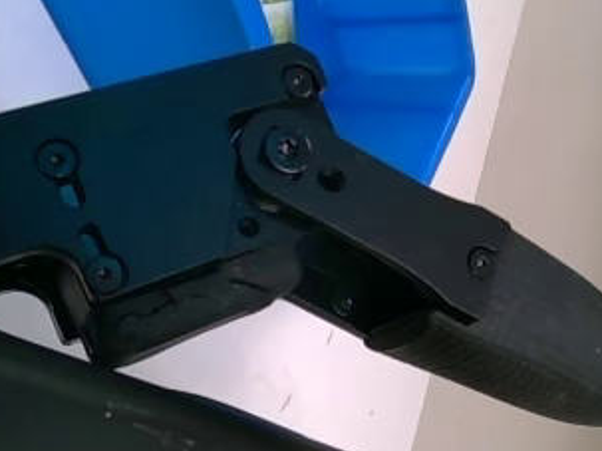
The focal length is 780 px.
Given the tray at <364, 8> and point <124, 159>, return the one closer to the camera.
point <124, 159>
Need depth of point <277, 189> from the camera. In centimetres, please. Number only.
8.1
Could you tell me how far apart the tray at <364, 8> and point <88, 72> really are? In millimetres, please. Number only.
158
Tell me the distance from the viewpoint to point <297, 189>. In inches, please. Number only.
3.2
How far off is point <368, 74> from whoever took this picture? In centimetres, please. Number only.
34.1
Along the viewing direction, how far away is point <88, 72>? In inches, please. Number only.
8.3
